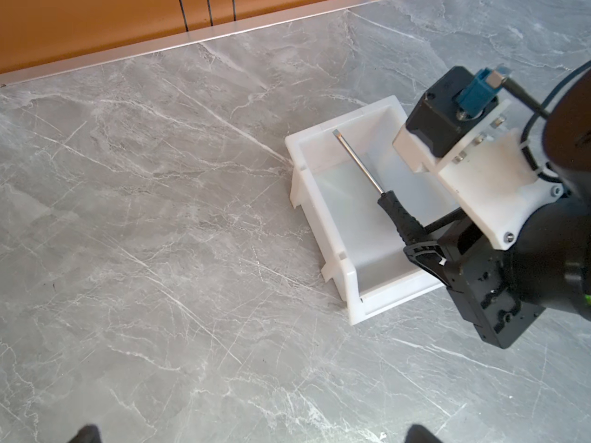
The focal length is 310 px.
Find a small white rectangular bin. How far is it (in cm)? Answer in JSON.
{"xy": [369, 267], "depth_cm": 35.3}
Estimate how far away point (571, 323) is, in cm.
33.4
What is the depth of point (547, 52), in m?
0.413
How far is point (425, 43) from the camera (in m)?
0.424
